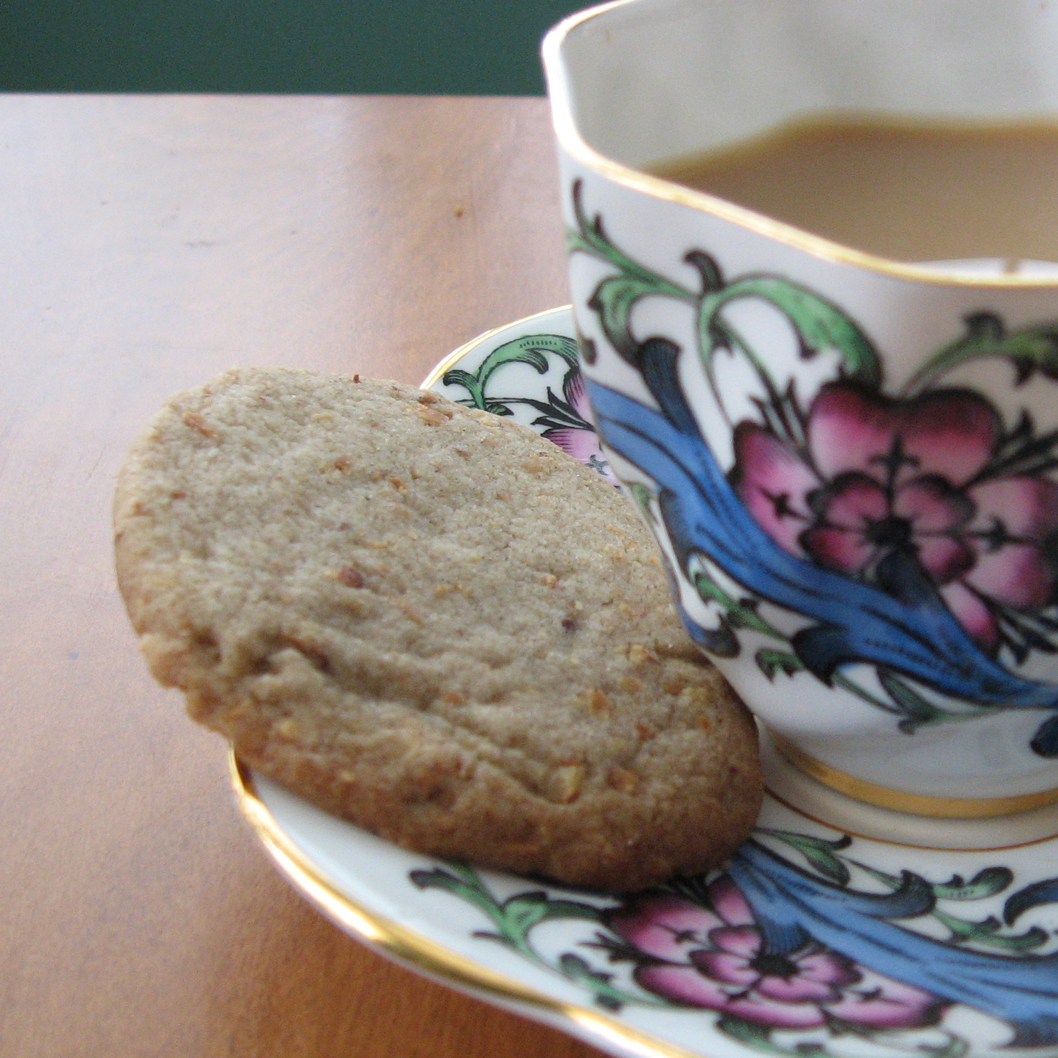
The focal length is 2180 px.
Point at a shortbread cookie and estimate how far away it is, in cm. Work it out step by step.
Pixel: (432, 631)
Endpoints: (138, 443), (748, 831)
Size in pixels = sqrt((748 - 138)^2 + (831 - 443)^2) = 723 px
True size: about 6.6 cm
Distance = focal length * true size / size in pixels = 2180 * 6.6 / 723 = 19.9 cm
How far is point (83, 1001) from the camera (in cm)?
20.0
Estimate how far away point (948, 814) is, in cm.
21.9
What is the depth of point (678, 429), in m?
0.20
